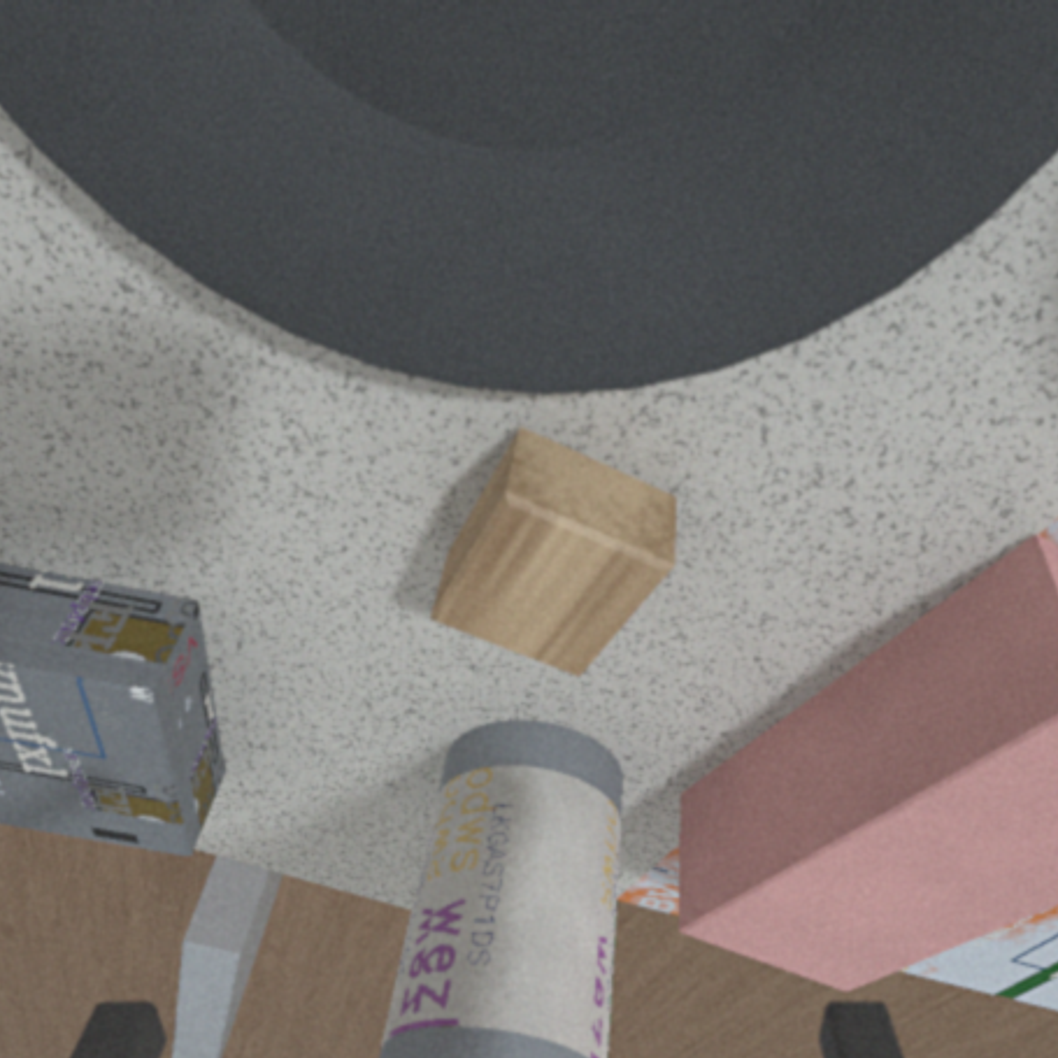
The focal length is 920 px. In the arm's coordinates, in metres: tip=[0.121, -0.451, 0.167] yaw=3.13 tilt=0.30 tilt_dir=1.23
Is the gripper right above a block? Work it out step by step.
Block: at (556, 554)
Where the gripper would land: (554, 594)
Offset right in the image ≈ 0.001 m
Offset up in the image ≈ 0.011 m
Image right, in the arm's axes = (cos(yaw), sin(yaw)) = (cos(3.13), sin(3.13)) = (-1.000, 0.012)
Image up, in the arm's axes = (-sin(yaw), cos(yaw)) = (-0.012, -1.000)
Move = offset right * image right + offset up * image up = 0.001 * (-1.000, 0.012) + 0.011 * (-0.012, -1.000) = (-0.001, -0.011) m
New position = tip + move = (0.121, -0.451) + (-0.001, -0.011) = (0.120, -0.462) m
Distance to move = sqrt((-0.001)^2 + (-0.011)^2) = 0.011 m
Lined up (within 0.02 m)? 0.011 < 0.02, so yes
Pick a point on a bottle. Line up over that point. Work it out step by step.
Bottle: at (510, 933)
Where the gripper would land: (554, 594)
Offset right in the image ≈ -0.006 m
Offset up in the image ≈ -0.076 m
Image right, in the arm's axes = (cos(yaw), sin(yaw)) = (cos(3.13), sin(3.13)) = (-1.000, 0.012)
Image up, in the arm's axes = (-sin(yaw), cos(yaw)) = (-0.012, -1.000)
Move = offset right * image right + offset up * image up = -0.006 * (-1.000, 0.012) + (-0.076) * (-0.012, -1.000) = (0.007, 0.076) m
New position = tip + move = (0.121, -0.451) + (0.007, 0.076) = (0.128, -0.375) m
Distance to move = sqrt(0.007^2 + 0.076^2) = 0.076 m
Lined up before moving (within 0.02 m)? 0.076 >= 0.02, so no
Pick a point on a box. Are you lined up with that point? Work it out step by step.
Box: at (975, 777)
Where the gripper would land: (554, 594)
Offset right in the image ≈ 0.086 m
Offset up in the image ≈ -0.023 m
Image right, in the arm's axes = (cos(yaw), sin(yaw)) = (cos(3.13), sin(3.13)) = (-1.000, 0.012)
Image up, in the arm's axes = (-sin(yaw), cos(yaw)) = (-0.012, -1.000)
Move = offset right * image right + offset up * image up = 0.086 * (-1.000, 0.012) + (-0.023) * (-0.012, -1.000) = (-0.086, 0.024) m
New position = tip + move = (0.121, -0.451) + (-0.086, 0.024) = (0.035, -0.427) m
Distance to move = sqrt((-0.086)^2 + 0.024^2) = 0.089 m
Lined up (within 0.02 m)? 0.089 >= 0.02, so no
